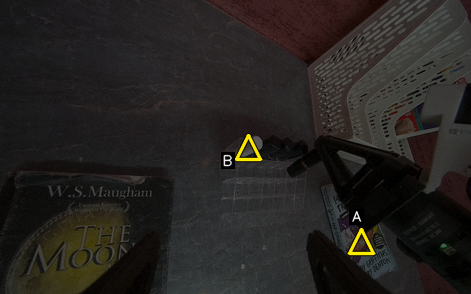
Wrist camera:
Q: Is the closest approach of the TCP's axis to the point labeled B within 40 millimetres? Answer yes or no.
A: Yes
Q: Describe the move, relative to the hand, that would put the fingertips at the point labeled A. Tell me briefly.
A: Roughly 287 millimetres right, 257 millimetres down and 176 millimetres forward.
